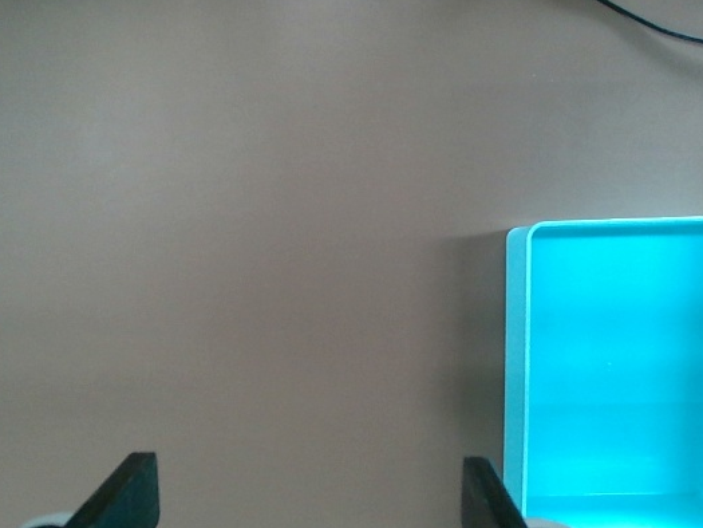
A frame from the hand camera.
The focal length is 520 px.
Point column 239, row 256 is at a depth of 549 mm.
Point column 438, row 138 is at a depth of 533 mm.
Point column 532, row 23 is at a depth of 520 mm.
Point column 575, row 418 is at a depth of 561 mm.
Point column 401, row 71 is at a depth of 527 mm.
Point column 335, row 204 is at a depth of 542 mm.
